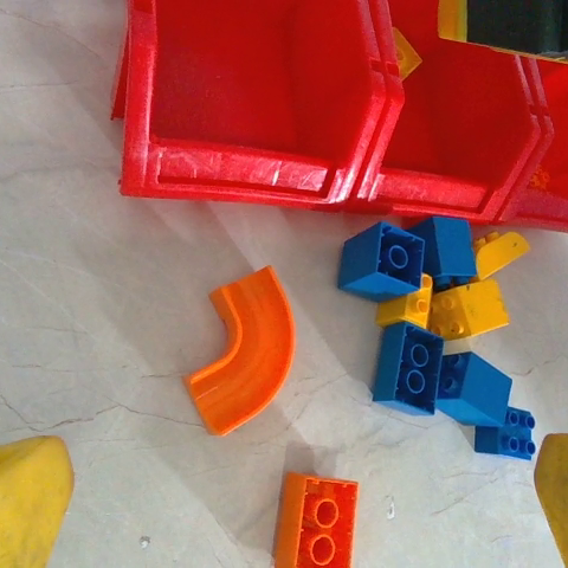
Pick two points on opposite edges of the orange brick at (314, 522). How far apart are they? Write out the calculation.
Real size ≈ 3.7 cm
Endpoints: (278, 519), (354, 527)
Size in the image = √((354 − 278)² + (527 − 519)²) = 76 px
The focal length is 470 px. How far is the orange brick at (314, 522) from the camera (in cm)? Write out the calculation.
Distance = focal length × real size / size in the image = 470 × 3.7 / 76 = 22.9 cm
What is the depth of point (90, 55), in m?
0.246
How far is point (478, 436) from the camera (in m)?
0.305
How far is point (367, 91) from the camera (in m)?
0.228
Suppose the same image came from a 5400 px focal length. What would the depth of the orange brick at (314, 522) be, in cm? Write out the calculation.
Distance = focal length × real size / size in the image = 5400 × 3.7 / 76 = 262.9 cm
